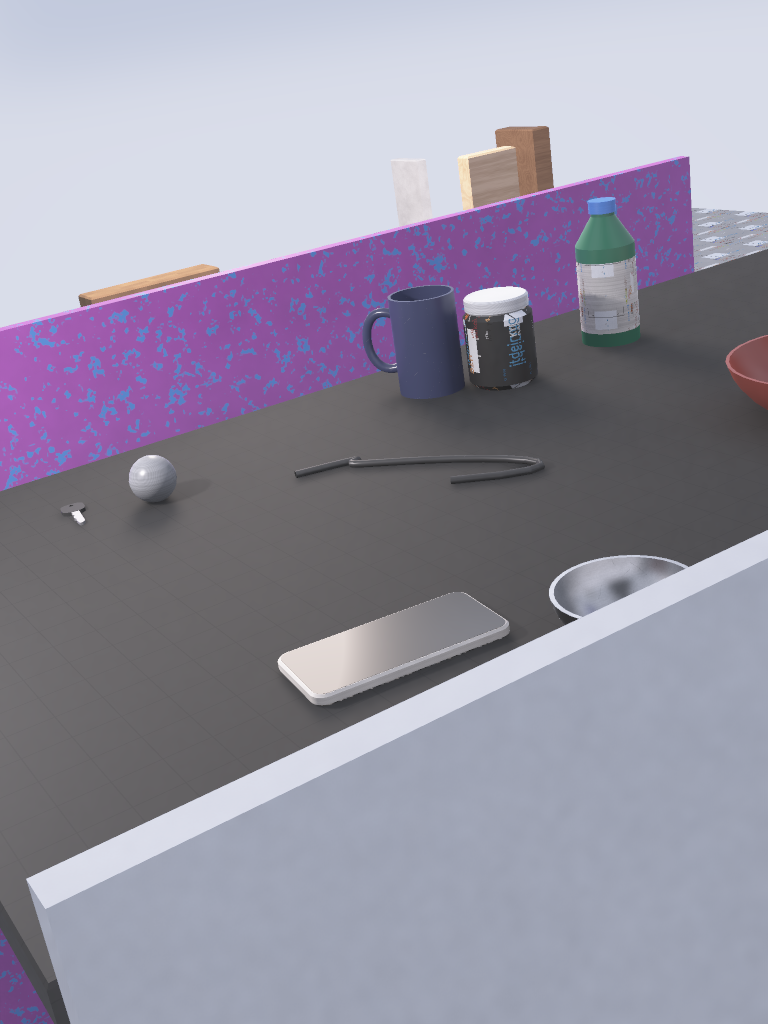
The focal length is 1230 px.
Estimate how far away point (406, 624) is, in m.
0.811
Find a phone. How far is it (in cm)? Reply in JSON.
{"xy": [391, 647], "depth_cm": 78.5}
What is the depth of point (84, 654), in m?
0.855
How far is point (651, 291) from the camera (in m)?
1.584
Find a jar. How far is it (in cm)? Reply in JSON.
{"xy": [499, 338], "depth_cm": 125.6}
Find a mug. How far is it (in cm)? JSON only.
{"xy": [421, 341], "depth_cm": 126.8}
